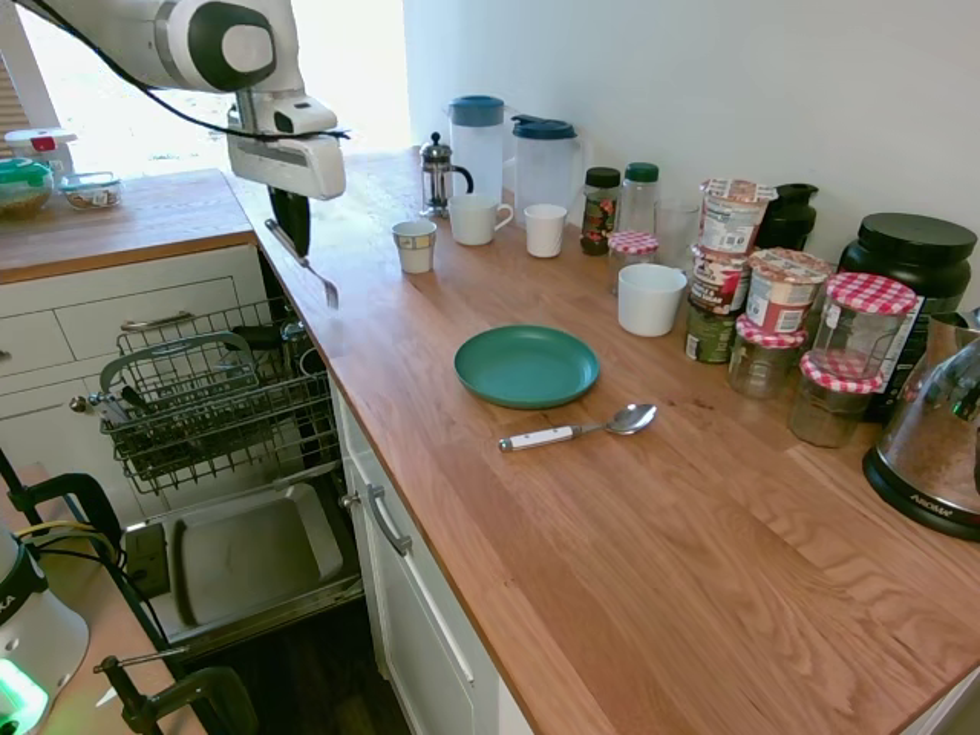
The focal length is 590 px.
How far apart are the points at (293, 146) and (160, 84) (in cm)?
15.0
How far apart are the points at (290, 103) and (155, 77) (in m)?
0.14
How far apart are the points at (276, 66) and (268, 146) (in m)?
0.11
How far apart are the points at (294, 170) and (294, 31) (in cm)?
15.7
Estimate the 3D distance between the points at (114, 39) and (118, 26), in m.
0.01
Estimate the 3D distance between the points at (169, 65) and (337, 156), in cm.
19.5
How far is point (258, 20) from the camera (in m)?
0.64
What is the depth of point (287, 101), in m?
0.72
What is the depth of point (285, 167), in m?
0.76
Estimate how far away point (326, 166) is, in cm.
72.8
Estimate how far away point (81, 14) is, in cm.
60.0
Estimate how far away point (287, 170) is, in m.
0.76
